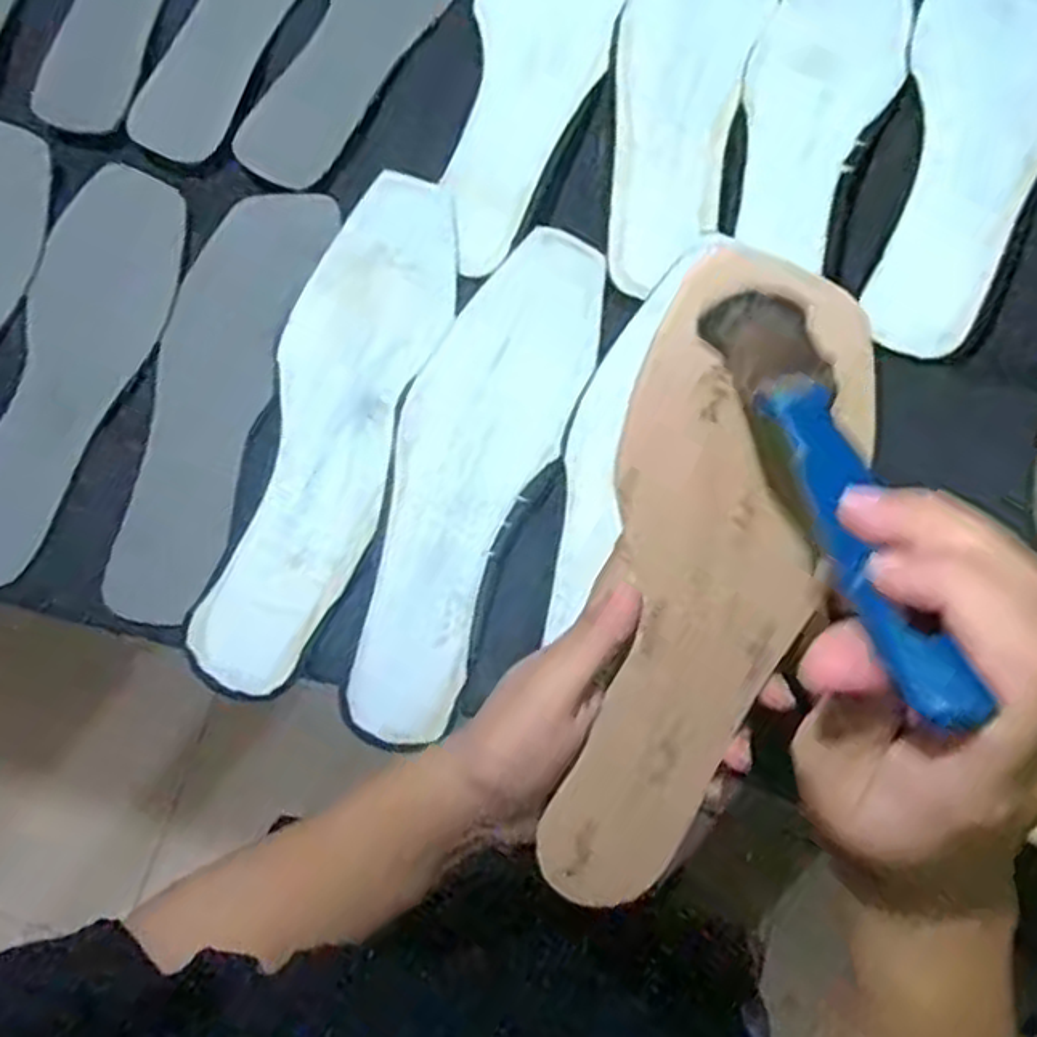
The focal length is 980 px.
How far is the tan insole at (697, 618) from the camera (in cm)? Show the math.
Edge pixels: (782, 259), (570, 902)
Physical size across the line of sight ≈ 23.3 cm
Apparent size = √((782 - 570)² + (902 - 259)²) = 677 px
Distance from the camera = focal length · physical size / apparent size = 980 · 23.3 / 677 = 33.7 cm
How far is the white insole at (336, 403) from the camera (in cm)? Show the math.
Edge pixels: (418, 182), (234, 694)
Physical size across the line of sight ≈ 28.2 cm
Apparent size = √((418 - 234)² + (694 - 182)²) = 544 px
Distance from the camera = focal length · physical size / apparent size = 980 · 28.2 / 544 = 50.8 cm
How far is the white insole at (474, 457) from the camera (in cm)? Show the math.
Edge pixels: (561, 231), (358, 729)
Physical size across the line of sight ≈ 27.4 cm
Apparent size = √((561 - 358)² + (729 - 231)²) = 538 px
Distance from the camera = focal length · physical size / apparent size = 980 · 27.4 / 538 = 49.9 cm
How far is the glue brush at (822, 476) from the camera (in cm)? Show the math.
Edge pixels: (736, 293), (973, 730)
Physical size across the line of sight ≈ 12.8 cm
Apparent size = √((973 - 736)² + (730 - 293)²) = 497 px
Distance from the camera = focal length · physical size / apparent size = 980 · 12.8 / 497 = 25.2 cm
